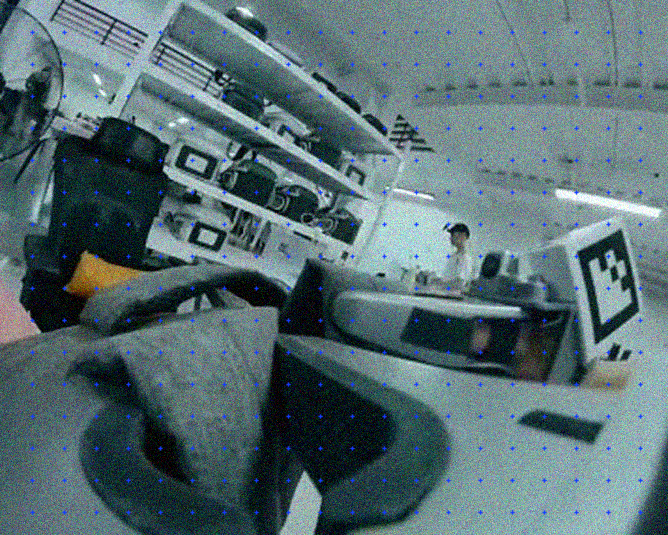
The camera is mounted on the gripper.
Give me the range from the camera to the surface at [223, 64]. ~1.50 m.
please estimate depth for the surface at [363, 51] ~2.14 m.
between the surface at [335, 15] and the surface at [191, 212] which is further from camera The surface at [335, 15].
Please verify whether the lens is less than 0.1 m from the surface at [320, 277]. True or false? False.
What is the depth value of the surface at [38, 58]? ~0.63 m.
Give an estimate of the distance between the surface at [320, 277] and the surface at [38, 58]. ~1.75 m.
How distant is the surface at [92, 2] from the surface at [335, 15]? ~6.98 m.
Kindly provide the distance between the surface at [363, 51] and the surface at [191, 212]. ~2.12 m.
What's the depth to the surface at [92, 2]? ~3.10 m.
